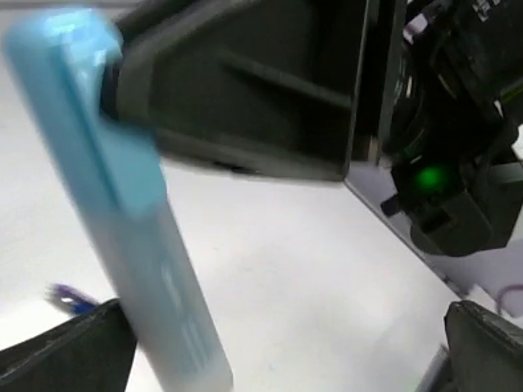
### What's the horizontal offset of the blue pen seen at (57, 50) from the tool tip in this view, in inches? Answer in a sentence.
The off-center distance of the blue pen seen at (57, 50) from the gripper centerline is 1.8 in to the left.

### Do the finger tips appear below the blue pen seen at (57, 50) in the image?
Yes.

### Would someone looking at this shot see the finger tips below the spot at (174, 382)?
No.

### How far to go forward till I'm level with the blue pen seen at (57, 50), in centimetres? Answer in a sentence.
The axial distance from the jaws to the blue pen seen at (57, 50) is 1.5 cm.

